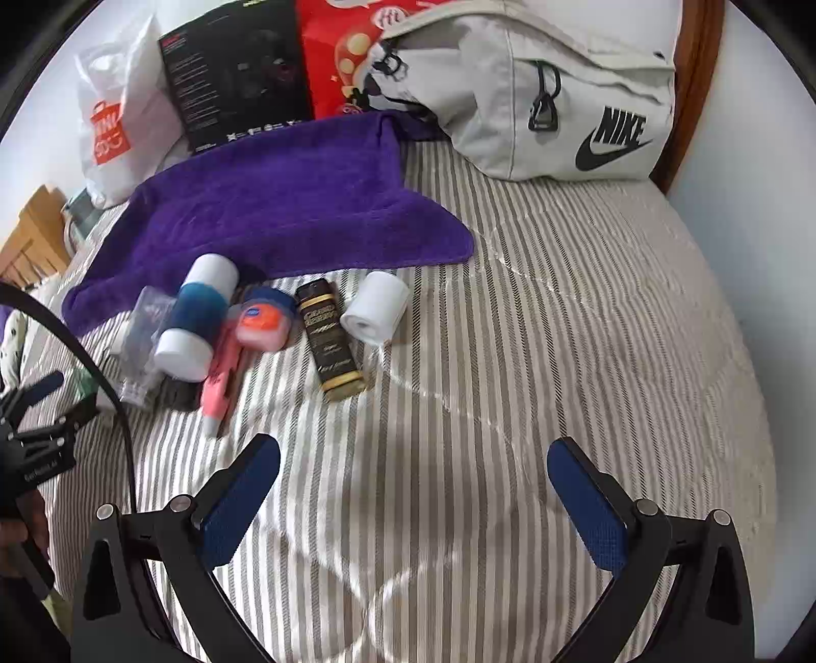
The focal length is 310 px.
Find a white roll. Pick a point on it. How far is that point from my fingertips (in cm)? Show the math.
Where the fingertips would meet: pixel (417, 433), depth ~ 12.9 cm
White roll: pixel (375, 305), depth ~ 16.2 cm
Forward = object depth - fingertip depth = 16.2 - 12.9 = 3.3 cm
Right of the fingertips ~ -2.2 cm
Down from the fingertips ~ -5.8 cm
Total distance = sqrt(forward**2 + right**2 + down**2) = sqrt(3.3**2 + (-2.2)**2 + (-5.8)**2) = 7.0 cm
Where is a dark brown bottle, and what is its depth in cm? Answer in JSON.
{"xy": [329, 338], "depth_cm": 16.9}
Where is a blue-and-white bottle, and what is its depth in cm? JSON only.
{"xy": [196, 316], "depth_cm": 14.7}
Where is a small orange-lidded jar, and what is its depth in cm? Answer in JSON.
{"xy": [262, 321], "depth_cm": 16.6}
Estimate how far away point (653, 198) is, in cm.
27.6
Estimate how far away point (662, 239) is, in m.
0.24
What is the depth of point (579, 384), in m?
0.17
